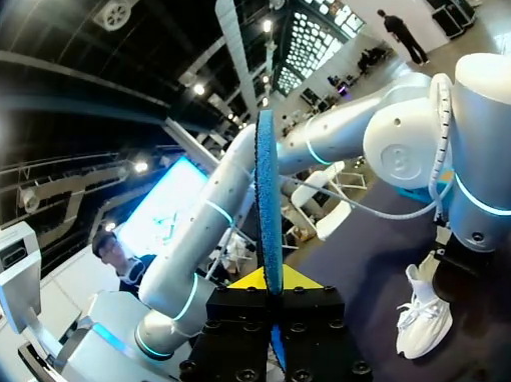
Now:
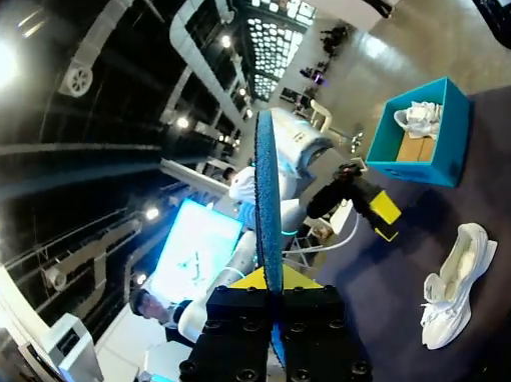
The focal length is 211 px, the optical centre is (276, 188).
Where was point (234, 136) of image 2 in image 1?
[243, 119]
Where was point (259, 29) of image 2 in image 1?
[302, 25]
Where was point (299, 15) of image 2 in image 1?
[345, 25]
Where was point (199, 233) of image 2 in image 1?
[184, 196]
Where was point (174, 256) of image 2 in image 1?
[151, 212]
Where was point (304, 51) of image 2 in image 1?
[337, 60]
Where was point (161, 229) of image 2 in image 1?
[145, 185]
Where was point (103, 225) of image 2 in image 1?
[91, 163]
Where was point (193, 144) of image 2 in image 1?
[202, 113]
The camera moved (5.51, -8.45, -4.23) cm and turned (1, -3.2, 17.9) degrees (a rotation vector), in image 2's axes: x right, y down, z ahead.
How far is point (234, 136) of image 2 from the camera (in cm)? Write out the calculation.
Match in image 1: (243, 119)
Lens distortion: small
Without the rotation = (243, 119) rotated by (-1, 3.2, -17.9) degrees = (236, 135)
Disparity in x = 236 − 234 = 2 px, too small to triangulate
Depth by eye ≈ 786.1 cm
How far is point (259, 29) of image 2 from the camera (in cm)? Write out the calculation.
Match in image 1: (302, 25)
Lens distortion: too large to triangulate
Depth by eye ≈ 621.0 cm
